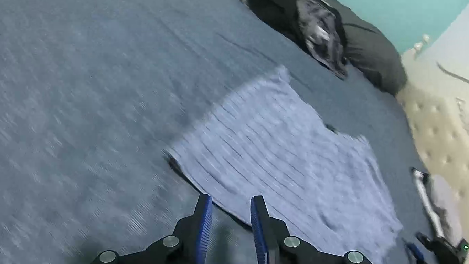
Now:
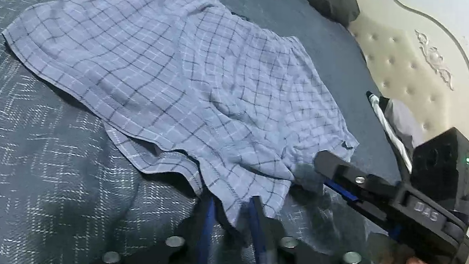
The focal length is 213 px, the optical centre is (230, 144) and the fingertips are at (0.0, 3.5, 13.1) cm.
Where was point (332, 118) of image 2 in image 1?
[387, 210]
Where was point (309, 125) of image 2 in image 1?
[372, 221]
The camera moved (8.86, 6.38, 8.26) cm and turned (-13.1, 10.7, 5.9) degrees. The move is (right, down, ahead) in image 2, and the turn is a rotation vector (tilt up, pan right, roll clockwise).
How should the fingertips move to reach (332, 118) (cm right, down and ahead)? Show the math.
In image 1: (387, 210)
Lens distortion: too large to triangulate
Depth ~ 30.9 cm
Right of the camera ~ 16.2 cm
Down from the camera ~ -4.1 cm
Offset = (right, down, depth) - fingertips = (16.2, -4.1, 30.9) - (0.0, 3.5, 13.1) = (16.2, -7.6, 17.8) cm
Between the fingers? no
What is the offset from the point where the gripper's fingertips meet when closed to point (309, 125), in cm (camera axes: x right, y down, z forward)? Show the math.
In image 1: (372, 221)
Lens distortion: too large to triangulate
Depth ~ 26.0 cm
Right of the camera ~ 10.2 cm
Down from the camera ~ -2.4 cm
Offset = (right, down, depth) - fingertips = (10.2, -2.4, 26.0) - (0.0, 3.5, 13.1) = (10.2, -5.9, 12.9) cm
Between the fingers? no
